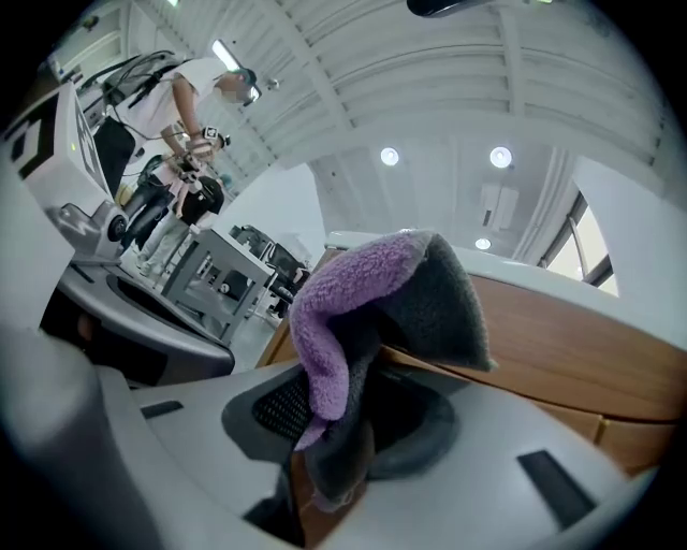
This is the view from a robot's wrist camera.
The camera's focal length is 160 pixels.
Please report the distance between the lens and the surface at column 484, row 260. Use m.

0.101

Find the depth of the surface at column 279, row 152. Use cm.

241.5

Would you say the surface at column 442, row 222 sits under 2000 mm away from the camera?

no

